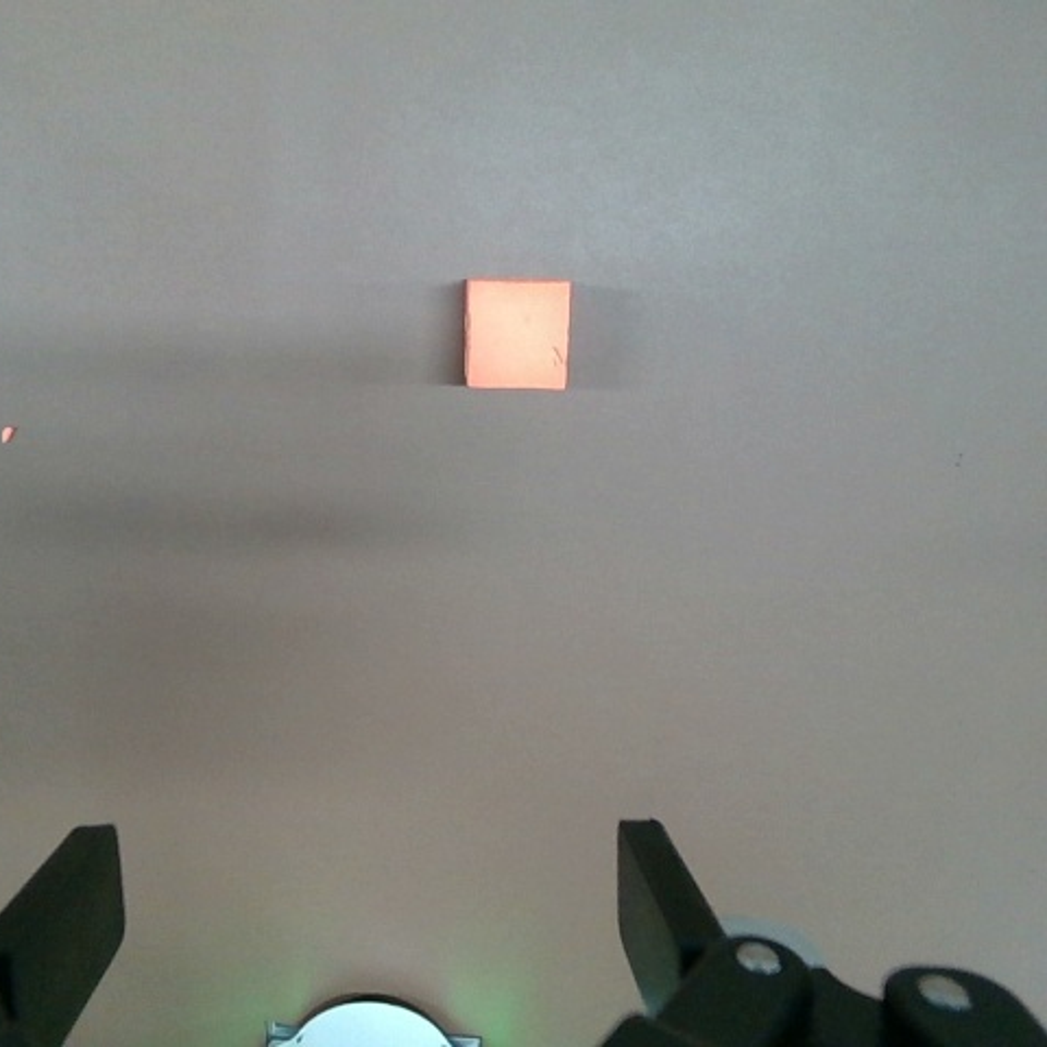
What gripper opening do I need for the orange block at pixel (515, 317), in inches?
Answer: The true width of the orange block at pixel (515, 317) is 2.4 in.
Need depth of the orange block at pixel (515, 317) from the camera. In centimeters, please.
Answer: The orange block at pixel (515, 317) lies at roughly 49.4 cm from the camera.
